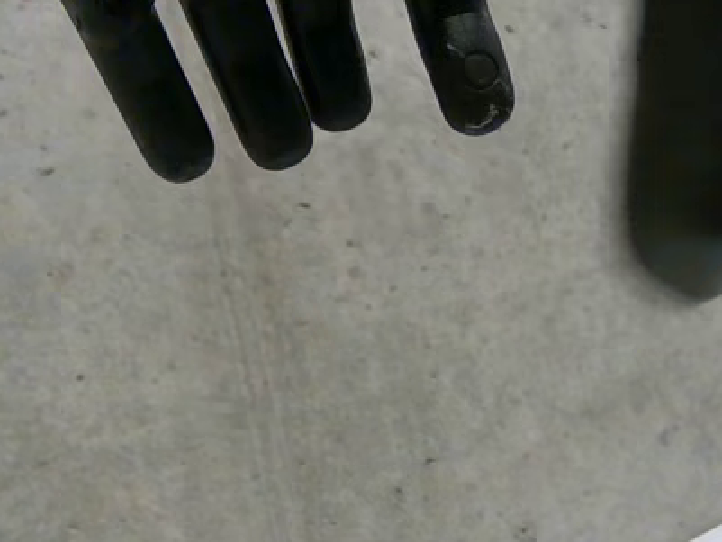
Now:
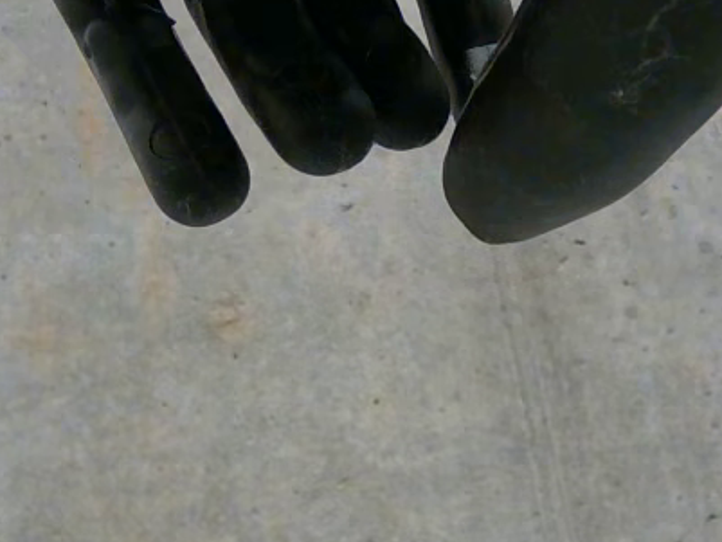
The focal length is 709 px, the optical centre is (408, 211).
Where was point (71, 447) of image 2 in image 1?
out of view
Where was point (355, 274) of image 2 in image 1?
[56, 244]
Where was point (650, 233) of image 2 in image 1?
[375, 194]
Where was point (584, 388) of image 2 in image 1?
[306, 348]
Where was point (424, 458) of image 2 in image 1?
[134, 432]
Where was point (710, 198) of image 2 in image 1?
[433, 161]
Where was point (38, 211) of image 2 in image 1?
out of view
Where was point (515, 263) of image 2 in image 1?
[236, 228]
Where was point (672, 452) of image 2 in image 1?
[393, 404]
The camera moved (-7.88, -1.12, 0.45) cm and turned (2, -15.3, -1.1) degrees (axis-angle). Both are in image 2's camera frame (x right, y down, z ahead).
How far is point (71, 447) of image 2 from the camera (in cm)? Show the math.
Same point in image 1: out of view, so can't triangulate
Depth by eye ≈ 53.5 cm
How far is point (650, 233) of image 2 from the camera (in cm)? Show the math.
Same point in image 1: (375, 194)
Lens distortion: small
Corrected for the turn = (375, 194) rotated by (-2, 15.3, 1.1) degrees = (567, 220)
Parallax in x = 567 − 650 = -83 px
Pixels from centre = 567 − 408 = 159 px
Depth = (focal length × move right − pixels from centre × move ahead) / parallax = (709 × (-7.88) − 159 × 0.45) / (-83) = (-5586.92 − 71.55) / (-83) = -5658.47 / (-83) = 68.2 cm
